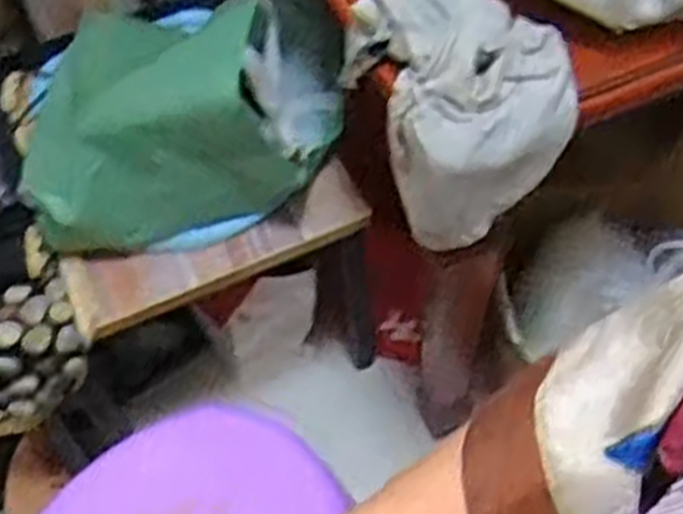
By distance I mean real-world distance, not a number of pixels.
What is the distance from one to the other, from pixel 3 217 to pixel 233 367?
0.544 m

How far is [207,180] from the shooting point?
1.103 metres

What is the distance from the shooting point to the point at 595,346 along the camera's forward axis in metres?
0.375

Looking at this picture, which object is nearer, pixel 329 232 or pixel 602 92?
pixel 602 92

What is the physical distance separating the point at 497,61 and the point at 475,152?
0.084m

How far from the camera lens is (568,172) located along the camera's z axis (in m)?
1.310

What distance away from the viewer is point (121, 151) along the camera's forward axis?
104.6cm

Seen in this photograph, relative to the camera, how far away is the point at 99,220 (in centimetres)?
113.0

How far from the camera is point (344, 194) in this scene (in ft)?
3.956

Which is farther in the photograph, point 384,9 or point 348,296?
point 348,296

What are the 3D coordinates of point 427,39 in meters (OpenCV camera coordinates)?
(0.073, -0.185, 0.862)

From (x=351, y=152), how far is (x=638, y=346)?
41.60 inches

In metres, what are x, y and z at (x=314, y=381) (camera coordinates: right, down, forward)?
(-0.039, 0.191, 1.611)

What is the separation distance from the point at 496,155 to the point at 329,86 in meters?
0.461

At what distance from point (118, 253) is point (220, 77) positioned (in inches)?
10.36

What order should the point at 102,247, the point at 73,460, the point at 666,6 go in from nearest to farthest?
1. the point at 666,6
2. the point at 102,247
3. the point at 73,460

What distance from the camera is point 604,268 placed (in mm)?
1221

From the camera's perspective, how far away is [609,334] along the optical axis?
0.376 m

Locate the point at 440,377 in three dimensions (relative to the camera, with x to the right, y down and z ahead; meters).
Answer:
(0.153, 0.183, 1.590)

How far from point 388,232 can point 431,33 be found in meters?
0.590

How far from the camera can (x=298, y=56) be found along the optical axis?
1.247m

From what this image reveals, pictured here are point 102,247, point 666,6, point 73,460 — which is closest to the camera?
point 666,6
